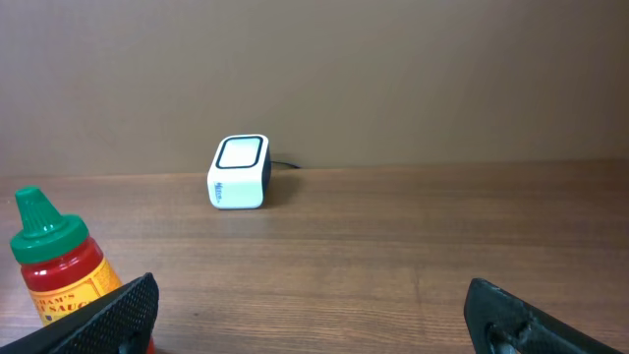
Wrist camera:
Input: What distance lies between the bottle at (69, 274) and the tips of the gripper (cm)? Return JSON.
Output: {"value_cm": 19.2}
